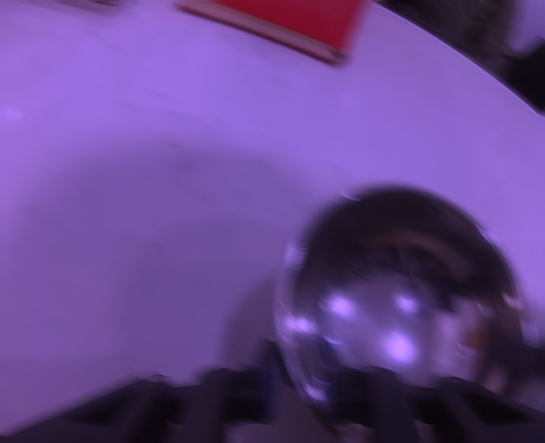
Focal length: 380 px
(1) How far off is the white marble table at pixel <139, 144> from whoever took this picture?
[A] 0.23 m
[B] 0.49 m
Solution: [A] 0.23 m
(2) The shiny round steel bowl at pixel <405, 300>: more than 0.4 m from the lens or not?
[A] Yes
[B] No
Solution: [B] No
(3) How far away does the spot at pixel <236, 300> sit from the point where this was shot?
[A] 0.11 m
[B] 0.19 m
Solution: [B] 0.19 m
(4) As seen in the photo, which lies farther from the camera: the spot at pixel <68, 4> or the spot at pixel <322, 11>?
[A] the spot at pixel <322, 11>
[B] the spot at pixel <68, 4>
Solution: [A] the spot at pixel <322, 11>
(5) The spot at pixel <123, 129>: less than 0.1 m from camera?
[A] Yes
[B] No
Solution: [B] No
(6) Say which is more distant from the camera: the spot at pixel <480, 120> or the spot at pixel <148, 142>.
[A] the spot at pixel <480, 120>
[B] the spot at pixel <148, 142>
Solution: [A] the spot at pixel <480, 120>
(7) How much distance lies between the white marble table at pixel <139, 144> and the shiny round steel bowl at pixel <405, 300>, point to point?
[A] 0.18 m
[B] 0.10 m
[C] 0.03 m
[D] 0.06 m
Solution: [A] 0.18 m
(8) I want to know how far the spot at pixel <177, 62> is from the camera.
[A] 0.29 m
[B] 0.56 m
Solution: [A] 0.29 m
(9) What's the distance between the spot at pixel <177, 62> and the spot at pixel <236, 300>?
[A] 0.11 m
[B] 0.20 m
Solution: [B] 0.20 m
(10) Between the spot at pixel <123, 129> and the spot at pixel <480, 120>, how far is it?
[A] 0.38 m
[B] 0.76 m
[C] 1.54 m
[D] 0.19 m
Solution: [A] 0.38 m
